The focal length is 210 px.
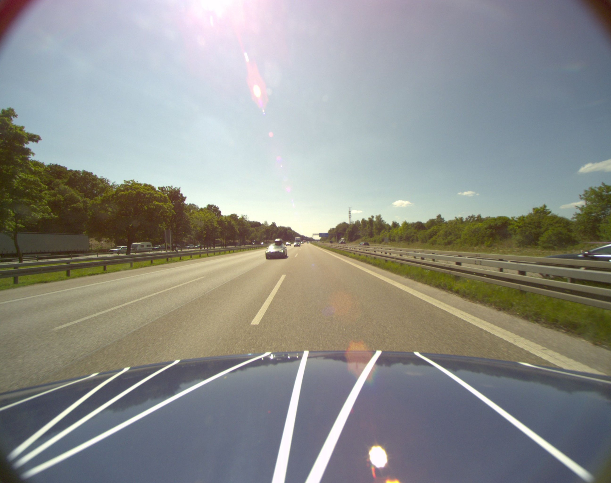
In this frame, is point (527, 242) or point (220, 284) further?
point (527, 242)

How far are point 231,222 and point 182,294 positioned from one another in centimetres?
5656

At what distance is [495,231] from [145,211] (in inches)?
2122

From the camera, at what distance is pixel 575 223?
2727cm

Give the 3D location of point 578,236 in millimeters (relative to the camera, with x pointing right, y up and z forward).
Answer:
(33509, 857, 26449)

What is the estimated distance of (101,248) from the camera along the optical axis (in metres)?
55.4

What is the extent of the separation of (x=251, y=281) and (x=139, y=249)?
57.2m

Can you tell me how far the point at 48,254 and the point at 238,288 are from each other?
4460 centimetres

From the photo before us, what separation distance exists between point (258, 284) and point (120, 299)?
14.3 ft

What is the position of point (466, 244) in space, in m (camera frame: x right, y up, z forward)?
(31.52, -0.19, 42.41)

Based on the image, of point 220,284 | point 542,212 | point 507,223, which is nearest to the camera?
point 220,284

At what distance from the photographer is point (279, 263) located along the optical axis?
16.3m

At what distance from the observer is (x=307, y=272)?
11142mm

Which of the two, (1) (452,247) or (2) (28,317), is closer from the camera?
(2) (28,317)

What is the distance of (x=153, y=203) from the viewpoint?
91.0ft

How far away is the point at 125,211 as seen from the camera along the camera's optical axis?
28246mm

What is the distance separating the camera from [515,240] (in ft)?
106

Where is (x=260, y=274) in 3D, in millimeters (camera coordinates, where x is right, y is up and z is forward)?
(-2454, -1594, 11284)

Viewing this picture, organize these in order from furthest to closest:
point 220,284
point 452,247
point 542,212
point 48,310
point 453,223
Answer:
point 453,223
point 452,247
point 542,212
point 220,284
point 48,310

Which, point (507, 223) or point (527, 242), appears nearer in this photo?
point (527, 242)

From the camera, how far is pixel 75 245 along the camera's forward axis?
37.0 metres

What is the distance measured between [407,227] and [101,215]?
77.1 m

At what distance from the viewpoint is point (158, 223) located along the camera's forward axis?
30488mm
